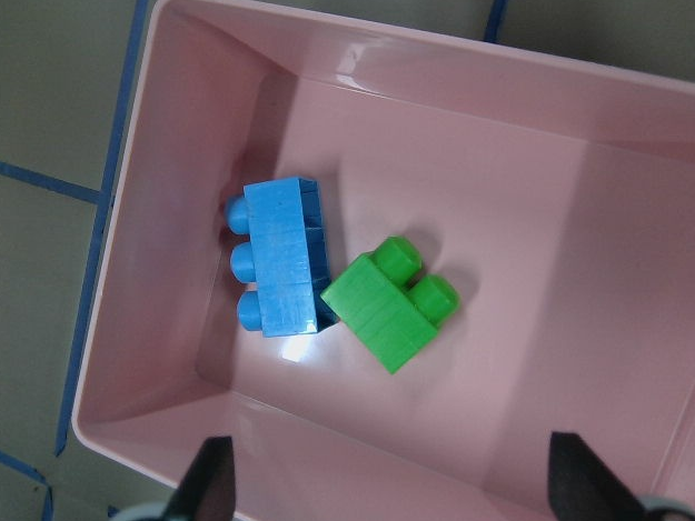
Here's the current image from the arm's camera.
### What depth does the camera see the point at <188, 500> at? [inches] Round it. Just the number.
4

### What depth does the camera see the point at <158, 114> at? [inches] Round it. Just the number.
11

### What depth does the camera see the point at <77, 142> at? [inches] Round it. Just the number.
16

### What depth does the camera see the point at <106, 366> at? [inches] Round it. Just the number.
11

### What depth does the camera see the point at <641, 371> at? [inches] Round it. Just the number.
11

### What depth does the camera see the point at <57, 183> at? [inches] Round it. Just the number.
16

